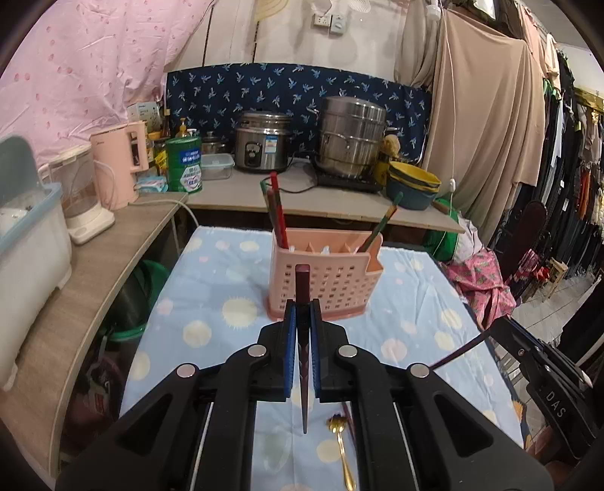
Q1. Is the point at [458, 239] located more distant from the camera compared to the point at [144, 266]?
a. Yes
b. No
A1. a.

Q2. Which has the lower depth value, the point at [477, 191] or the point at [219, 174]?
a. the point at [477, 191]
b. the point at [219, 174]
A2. b.

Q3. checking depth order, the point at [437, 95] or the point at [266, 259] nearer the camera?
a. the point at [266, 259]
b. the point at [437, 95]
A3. a.

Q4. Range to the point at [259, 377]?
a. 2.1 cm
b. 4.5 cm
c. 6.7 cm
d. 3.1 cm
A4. c.

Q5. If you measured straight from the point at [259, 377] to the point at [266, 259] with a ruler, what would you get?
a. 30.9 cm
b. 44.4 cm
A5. b.

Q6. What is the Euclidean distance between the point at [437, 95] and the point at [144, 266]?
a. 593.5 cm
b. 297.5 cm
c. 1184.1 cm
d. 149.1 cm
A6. d.

